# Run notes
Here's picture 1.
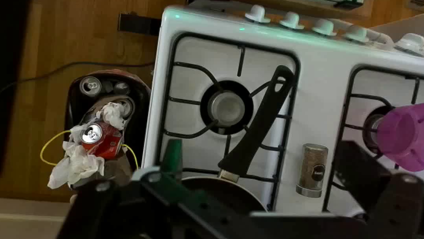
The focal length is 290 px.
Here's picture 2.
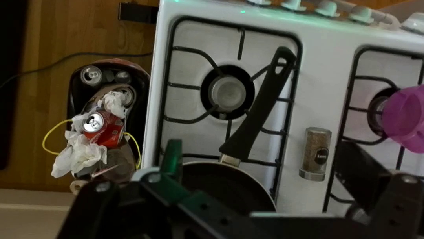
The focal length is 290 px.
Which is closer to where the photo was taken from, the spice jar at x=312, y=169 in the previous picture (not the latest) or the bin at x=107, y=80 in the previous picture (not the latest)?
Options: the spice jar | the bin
the spice jar
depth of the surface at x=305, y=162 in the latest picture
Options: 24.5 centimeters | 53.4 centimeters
53.4 centimeters
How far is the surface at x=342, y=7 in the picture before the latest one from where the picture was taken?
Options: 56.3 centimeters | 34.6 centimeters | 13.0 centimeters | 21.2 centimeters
56.3 centimeters
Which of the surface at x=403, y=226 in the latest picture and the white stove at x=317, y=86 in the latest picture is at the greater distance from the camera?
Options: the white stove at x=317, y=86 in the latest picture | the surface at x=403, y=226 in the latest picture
the white stove at x=317, y=86 in the latest picture
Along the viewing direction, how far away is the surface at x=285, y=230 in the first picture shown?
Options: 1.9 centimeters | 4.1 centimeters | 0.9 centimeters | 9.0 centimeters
9.0 centimeters
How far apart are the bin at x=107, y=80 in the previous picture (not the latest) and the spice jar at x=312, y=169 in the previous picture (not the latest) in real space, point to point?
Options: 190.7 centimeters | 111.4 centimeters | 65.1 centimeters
65.1 centimeters
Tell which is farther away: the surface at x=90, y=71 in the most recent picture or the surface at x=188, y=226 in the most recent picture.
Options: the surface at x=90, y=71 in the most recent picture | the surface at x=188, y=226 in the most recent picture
the surface at x=90, y=71 in the most recent picture
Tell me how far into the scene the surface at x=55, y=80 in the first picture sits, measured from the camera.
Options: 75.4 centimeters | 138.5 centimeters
138.5 centimeters
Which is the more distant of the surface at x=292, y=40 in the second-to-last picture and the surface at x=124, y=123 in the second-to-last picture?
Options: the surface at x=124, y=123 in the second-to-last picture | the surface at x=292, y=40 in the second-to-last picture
the surface at x=124, y=123 in the second-to-last picture
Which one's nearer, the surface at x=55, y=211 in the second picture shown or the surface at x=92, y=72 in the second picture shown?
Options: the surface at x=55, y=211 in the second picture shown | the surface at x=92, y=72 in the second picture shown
the surface at x=92, y=72 in the second picture shown
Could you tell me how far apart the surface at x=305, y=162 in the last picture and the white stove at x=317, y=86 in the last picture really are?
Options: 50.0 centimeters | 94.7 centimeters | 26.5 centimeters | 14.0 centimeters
14.0 centimeters
